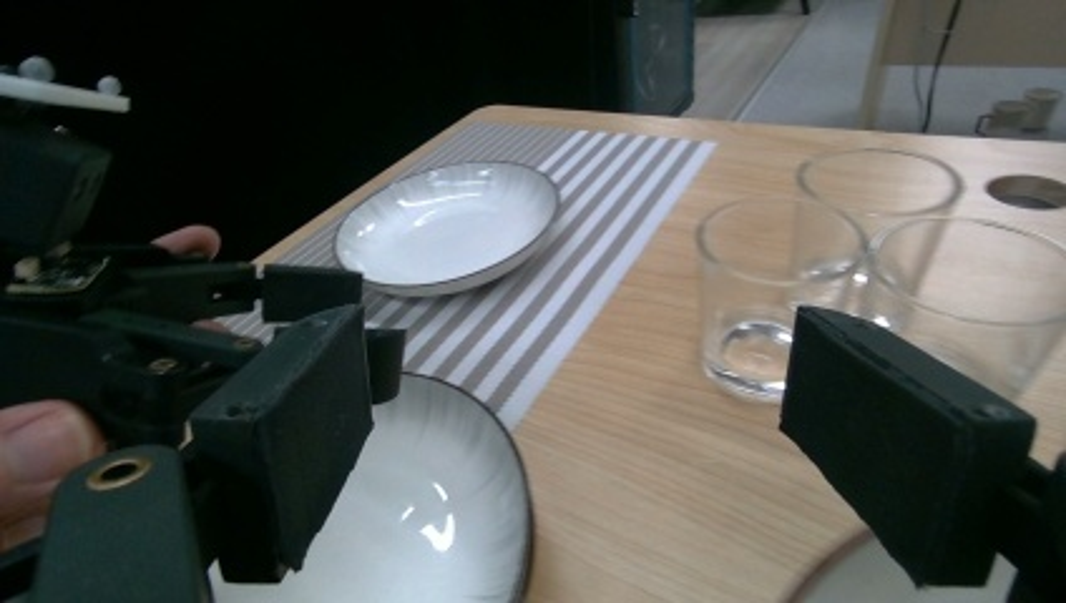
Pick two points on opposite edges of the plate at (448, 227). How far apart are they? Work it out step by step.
Physical span ≈ 17.5 cm
Edge pixels: (340, 260), (560, 198)
Span in the image = √((560 − 340)² + (260 − 198)²) = 229 px
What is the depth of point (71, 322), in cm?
13.6
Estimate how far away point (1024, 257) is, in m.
0.230
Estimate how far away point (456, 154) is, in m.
0.598
